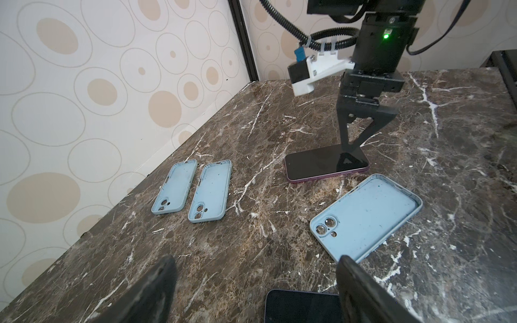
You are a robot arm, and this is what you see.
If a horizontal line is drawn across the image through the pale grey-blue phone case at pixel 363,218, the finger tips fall below it.
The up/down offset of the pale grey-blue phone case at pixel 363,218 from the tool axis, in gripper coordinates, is 10.0 cm down.
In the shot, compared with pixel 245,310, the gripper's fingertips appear higher.
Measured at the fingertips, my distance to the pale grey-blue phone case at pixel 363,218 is 23.3 cm.
